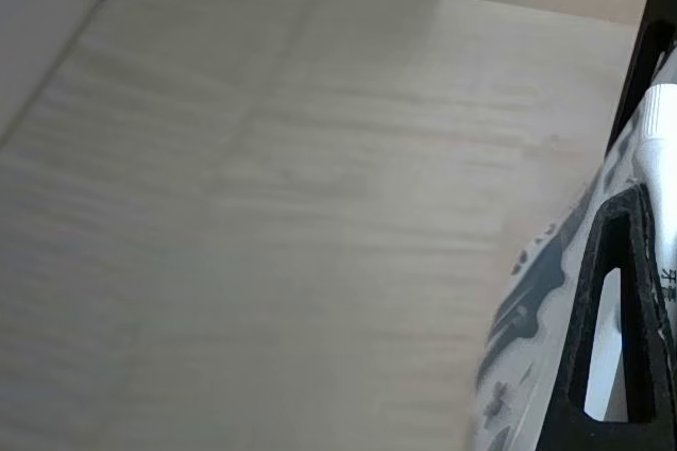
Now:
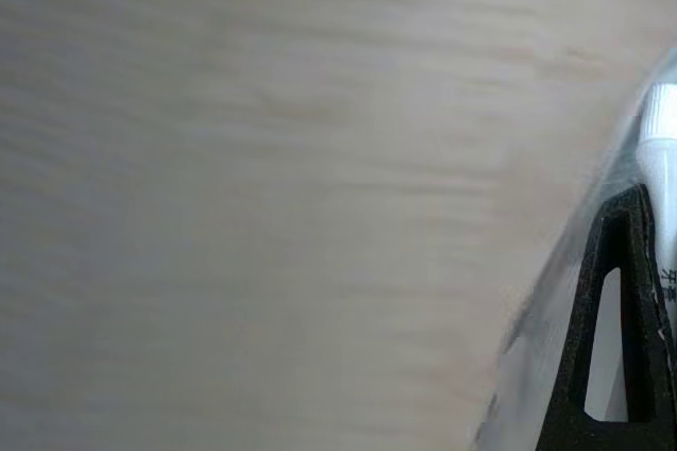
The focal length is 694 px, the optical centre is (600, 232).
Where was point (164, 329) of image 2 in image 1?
[196, 374]
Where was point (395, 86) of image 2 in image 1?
[404, 166]
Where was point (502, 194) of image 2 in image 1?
[497, 253]
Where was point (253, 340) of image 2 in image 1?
[278, 382]
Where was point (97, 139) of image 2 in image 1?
[137, 212]
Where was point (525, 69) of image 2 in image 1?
[514, 152]
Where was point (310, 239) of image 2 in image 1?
[330, 294]
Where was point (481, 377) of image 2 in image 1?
[483, 407]
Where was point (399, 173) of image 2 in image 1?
[407, 238]
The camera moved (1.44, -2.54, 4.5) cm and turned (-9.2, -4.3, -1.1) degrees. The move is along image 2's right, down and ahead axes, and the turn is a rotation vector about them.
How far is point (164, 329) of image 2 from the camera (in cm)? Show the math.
Same point in image 1: (196, 374)
Lens distortion: small
Corrected for the turn = (196, 374) rotated by (9.2, 4.3, 1.1) degrees = (268, 251)
Shift in x = 268 - 164 = 104 px
Pixels from centre = 268 - 600 = -332 px
Depth = (focal length * move right - pixels from centre * move ahead) / shift = (694 * 1.44 - (-332) * 4.5) / 104 = (999.36 - (-1494)) / 104 = 2493.36 / 104 = 24.0 cm
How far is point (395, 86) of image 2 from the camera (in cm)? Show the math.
Same point in image 1: (404, 166)
Lens distortion: small
Corrected for the turn = (404, 166) rotated by (9.2, 4.3, 1.1) degrees = (457, 50)
Shift in x = 457 - 395 = 62 px
Pixels from centre = 457 - 600 = -143 px
Depth = (focal length * move right - pixels from centre * move ahead) / shift = (694 * 1.44 - (-143) * 4.5) / 62 = (999.36 - (-643.5)) / 62 = 1642.86 / 62 = 26.5 cm
